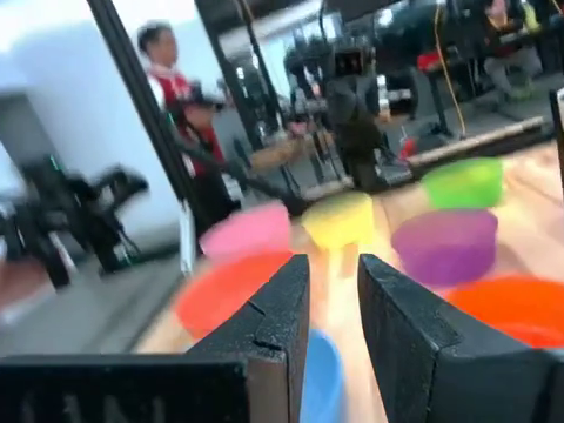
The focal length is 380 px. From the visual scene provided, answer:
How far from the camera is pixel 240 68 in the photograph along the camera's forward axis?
3243 mm

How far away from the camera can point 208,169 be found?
79.2 centimetres

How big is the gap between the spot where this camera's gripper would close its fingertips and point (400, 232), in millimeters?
380

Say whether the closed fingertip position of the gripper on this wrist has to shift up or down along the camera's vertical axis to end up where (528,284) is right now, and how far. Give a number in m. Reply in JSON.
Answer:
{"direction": "down", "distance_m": 0.040}

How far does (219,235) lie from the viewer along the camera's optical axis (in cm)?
66.0

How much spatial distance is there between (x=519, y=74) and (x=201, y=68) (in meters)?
3.54

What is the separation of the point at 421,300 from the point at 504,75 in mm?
5060

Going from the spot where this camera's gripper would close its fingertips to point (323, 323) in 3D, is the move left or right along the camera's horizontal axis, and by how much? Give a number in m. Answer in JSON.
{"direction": "right", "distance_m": 0.030}

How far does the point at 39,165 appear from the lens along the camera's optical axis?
80.0cm

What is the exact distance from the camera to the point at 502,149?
0.70 metres

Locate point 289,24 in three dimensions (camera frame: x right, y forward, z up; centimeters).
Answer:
(7.0, 329.4, 161.2)

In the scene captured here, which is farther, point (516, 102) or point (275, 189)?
point (516, 102)

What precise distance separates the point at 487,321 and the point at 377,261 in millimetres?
272

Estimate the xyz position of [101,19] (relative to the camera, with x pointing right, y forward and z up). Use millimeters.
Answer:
(-328, 715, 350)

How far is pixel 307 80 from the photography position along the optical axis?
22.68 inches

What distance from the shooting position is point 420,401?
0.218ft

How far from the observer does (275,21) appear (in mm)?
3269

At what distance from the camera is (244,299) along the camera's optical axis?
0.49 metres

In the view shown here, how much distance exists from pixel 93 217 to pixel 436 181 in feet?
2.36

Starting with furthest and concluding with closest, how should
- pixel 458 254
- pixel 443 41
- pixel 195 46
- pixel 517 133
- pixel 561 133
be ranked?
pixel 443 41 → pixel 195 46 → pixel 517 133 → pixel 458 254 → pixel 561 133

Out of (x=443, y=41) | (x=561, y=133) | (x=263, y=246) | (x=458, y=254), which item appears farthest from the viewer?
(x=443, y=41)

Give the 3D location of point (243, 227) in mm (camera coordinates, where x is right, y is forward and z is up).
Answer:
(-66, 678, -28)

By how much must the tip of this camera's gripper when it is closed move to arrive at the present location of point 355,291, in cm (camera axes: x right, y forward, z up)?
(7.2, 34.9, -7.8)

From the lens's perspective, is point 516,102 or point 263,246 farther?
point 516,102

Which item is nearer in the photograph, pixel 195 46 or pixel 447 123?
pixel 195 46

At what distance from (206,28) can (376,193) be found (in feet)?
9.57

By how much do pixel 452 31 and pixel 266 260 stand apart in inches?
175.98
